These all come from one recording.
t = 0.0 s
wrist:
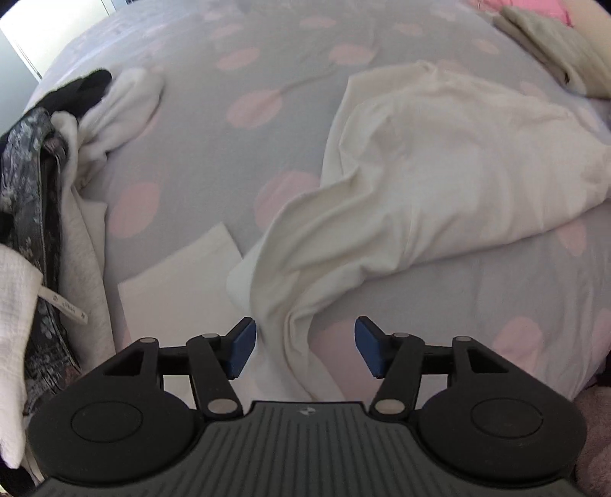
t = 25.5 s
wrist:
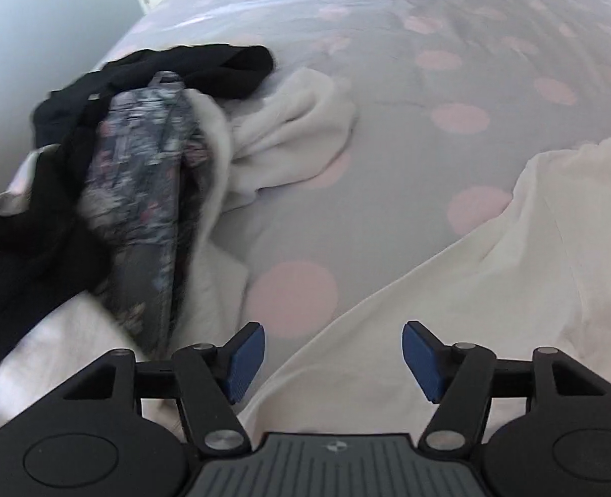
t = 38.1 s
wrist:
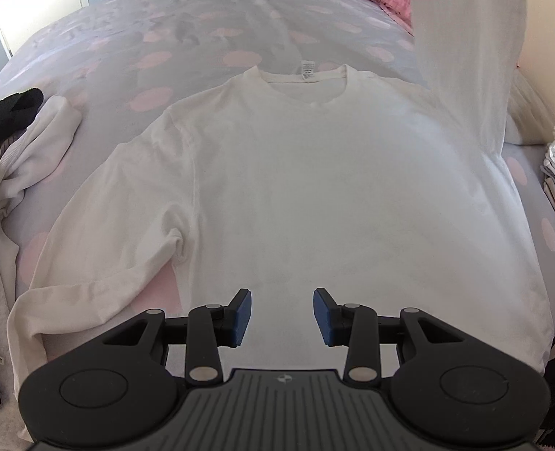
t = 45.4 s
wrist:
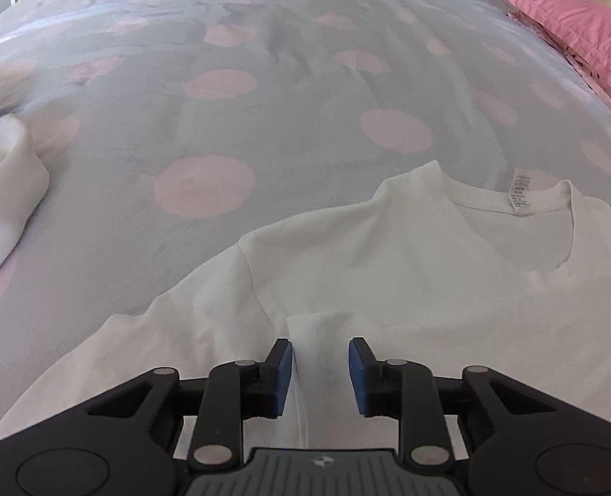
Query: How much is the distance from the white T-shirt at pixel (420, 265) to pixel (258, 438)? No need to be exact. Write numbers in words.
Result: fifteen centimetres
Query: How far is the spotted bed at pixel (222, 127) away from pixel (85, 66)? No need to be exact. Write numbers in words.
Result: twenty-five centimetres
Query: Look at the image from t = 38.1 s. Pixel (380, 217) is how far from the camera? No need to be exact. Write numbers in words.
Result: thirty centimetres
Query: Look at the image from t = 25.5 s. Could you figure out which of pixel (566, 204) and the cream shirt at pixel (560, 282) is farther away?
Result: pixel (566, 204)
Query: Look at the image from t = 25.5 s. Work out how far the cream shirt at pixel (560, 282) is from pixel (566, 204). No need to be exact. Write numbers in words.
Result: ten centimetres
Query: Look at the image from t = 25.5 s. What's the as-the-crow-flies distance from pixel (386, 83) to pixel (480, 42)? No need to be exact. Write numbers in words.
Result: twenty-three centimetres
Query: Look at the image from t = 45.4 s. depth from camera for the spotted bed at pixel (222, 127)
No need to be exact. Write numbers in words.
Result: thirty centimetres
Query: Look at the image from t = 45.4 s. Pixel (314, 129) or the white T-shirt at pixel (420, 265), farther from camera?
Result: pixel (314, 129)
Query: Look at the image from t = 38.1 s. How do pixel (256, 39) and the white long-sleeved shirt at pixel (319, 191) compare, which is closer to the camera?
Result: the white long-sleeved shirt at pixel (319, 191)
